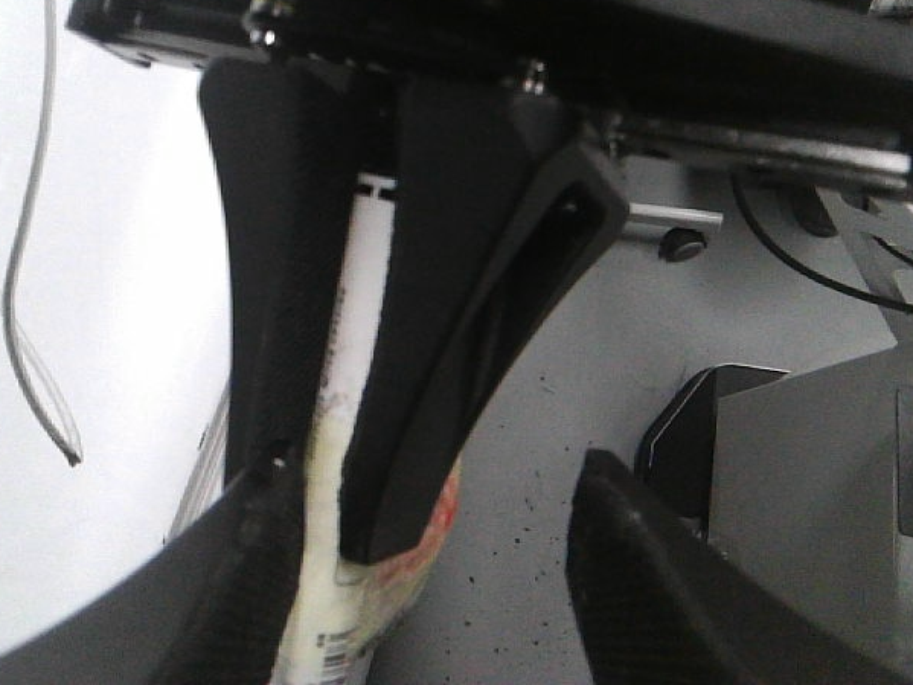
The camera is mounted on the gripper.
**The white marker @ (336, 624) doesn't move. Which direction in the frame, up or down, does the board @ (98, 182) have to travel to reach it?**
down

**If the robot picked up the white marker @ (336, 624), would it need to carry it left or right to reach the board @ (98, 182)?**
left

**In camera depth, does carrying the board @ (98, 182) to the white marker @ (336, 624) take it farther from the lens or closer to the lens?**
closer

